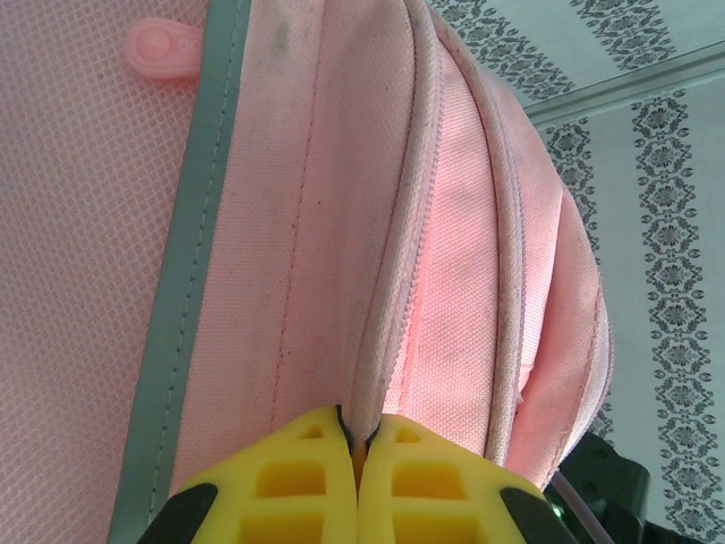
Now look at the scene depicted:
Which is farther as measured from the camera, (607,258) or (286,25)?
(607,258)

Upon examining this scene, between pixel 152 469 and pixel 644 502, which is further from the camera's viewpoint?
pixel 644 502

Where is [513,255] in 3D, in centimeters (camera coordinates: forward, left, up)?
(12.3, -4.4, 0.6)

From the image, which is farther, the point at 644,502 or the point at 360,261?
the point at 644,502

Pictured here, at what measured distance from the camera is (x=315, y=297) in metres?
0.11

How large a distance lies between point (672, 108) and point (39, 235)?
2.678 ft

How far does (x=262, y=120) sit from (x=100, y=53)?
4.5cm

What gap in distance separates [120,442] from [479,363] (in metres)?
0.09

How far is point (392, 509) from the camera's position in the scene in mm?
62

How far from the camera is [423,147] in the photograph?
0.09 metres

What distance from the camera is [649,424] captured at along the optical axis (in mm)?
676

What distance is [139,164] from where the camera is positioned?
11.5cm

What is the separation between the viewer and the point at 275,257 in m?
0.11

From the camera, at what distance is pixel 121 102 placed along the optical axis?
11.5 centimetres

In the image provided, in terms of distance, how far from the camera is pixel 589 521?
251 mm

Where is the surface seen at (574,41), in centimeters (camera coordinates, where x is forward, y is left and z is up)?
(58.3, -29.1, 31.0)

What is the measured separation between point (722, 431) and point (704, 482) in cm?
8.0
